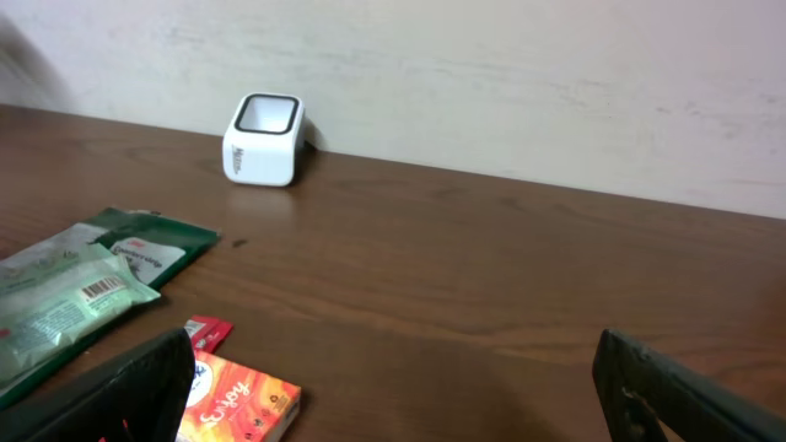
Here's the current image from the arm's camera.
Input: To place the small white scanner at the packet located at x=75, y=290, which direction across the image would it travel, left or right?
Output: Left
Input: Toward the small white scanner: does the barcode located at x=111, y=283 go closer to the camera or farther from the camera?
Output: Farther
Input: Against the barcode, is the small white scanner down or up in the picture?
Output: Up
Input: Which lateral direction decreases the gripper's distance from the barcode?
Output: Left
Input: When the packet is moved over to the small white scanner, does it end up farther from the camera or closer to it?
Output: Farther
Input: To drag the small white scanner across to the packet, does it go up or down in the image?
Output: Down
